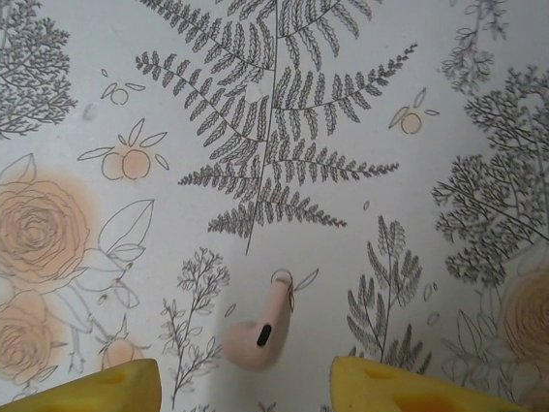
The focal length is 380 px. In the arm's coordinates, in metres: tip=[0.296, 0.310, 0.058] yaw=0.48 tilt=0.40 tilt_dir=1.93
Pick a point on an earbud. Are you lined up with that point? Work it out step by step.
Earbud: at (253, 344)
Going straight down, the gripper lands at: (238, 325)
Gap right in the picture ≈ 0.005 m
Gap up in the picture ≈ -0.007 m
Picture right, in the arm's axes = (cos(yaw), sin(yaw)) = (cos(0.48), sin(0.48)) = (0.887, 0.462)
Picture up, in the arm's axes = (-sin(yaw), cos(yaw)) = (-0.462, 0.887)
Move = gap right × picture right + gap up × picture up = 0.005 × (0.887, 0.462) + (-0.007) × (-0.462, 0.887) = (0.008, -0.004) m
Target = tip + move = (0.296, 0.310) + (0.008, -0.004) = (0.304, 0.306) m
Distance to move = √(0.008² + (-0.004)²) = 0.009 m
Lined up (within 0.02 m)? 0.009 < 0.02, so yes
